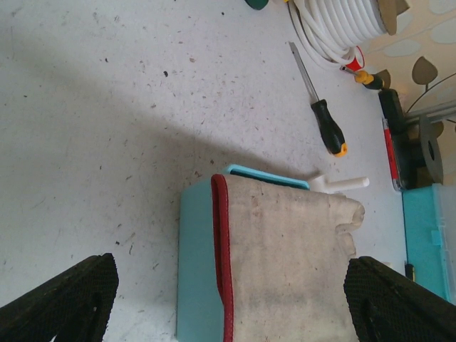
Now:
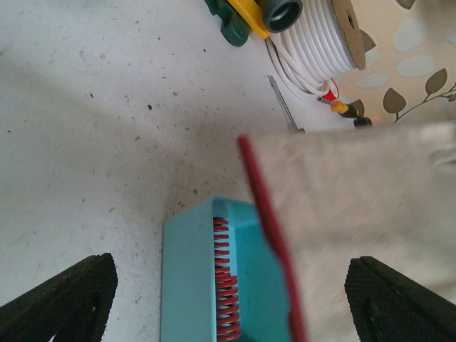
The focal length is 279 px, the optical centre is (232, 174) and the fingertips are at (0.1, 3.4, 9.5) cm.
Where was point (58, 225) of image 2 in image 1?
[76, 191]
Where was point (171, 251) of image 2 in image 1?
[187, 221]
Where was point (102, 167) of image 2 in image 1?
[118, 134]
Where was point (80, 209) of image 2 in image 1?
[98, 177]
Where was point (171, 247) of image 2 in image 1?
[187, 218]
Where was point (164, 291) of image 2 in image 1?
[181, 260]
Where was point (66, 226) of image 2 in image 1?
[84, 192]
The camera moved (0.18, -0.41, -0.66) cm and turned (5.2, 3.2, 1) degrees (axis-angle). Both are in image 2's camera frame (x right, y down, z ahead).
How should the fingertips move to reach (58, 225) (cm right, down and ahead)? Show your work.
In image 1: (76, 191)
Lens distortion: small
Without the rotation = (76, 191) rotated by (-5.2, -3.2, -1) degrees = (54, 221)
Shift in x = 54 - 58 = -4 px, too small to triangulate
Depth ≈ 19.4 cm
Right of the camera ≈ -12.3 cm
Down from the camera ≈ 3.6 cm
From the fingertips = (right, down, depth) - fingertips = (-12.3, 3.6, 19.4) - (0.1, 3.4, 9.5) = (-12.4, 0.2, 9.9) cm
Between the fingers? no
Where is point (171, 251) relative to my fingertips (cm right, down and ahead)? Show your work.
In image 1: (187, 221)
Lens distortion: small
Without the rotation = (187, 221) rotated by (-5.2, -3.2, -1) degrees = (171, 249)
Shift in y = 249 - 251 = -2 px, too small to triangulate
Depth ≈ 23.7 cm
Right of the camera = (x - centre x) * depth / focal length = (171 - 232) * 23.7 / 279 = -5.2 cm
Down from the camera = (y - centre y) * depth / focal length = (251 - 174) * 23.7 / 279 = 6.5 cm
From the fingertips = (right, down, depth) - fingertips = (-5.2, 6.5, 23.7) - (0.1, 3.4, 9.5) = (-5.3, 3.1, 14.2) cm
Between the fingers? no
